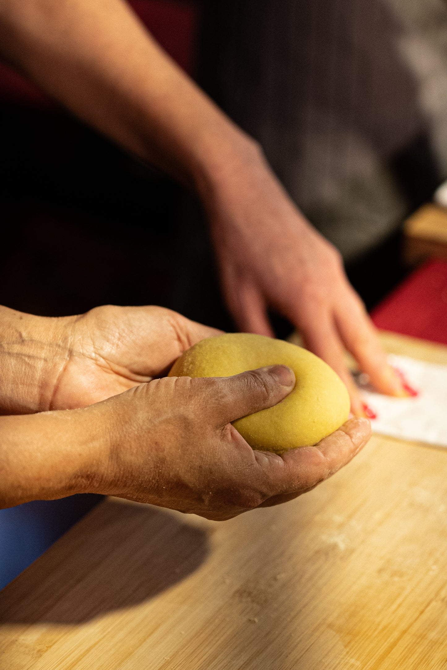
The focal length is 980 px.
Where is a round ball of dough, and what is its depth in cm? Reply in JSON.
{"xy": [290, 413], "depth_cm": 57.0}
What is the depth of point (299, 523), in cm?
62.6
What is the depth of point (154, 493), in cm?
53.1
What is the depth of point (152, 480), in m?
0.52
